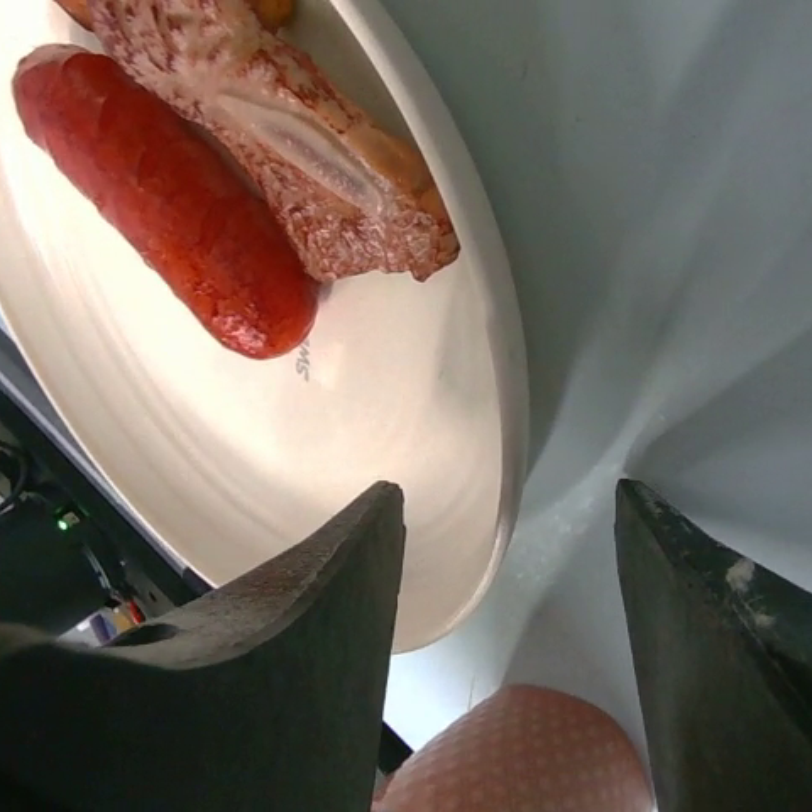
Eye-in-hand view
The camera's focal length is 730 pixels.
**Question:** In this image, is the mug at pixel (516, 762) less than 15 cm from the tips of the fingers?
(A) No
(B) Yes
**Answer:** B

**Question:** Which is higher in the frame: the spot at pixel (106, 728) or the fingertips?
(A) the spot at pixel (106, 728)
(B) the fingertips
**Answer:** B

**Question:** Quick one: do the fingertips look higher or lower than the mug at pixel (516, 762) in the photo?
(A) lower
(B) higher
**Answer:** B

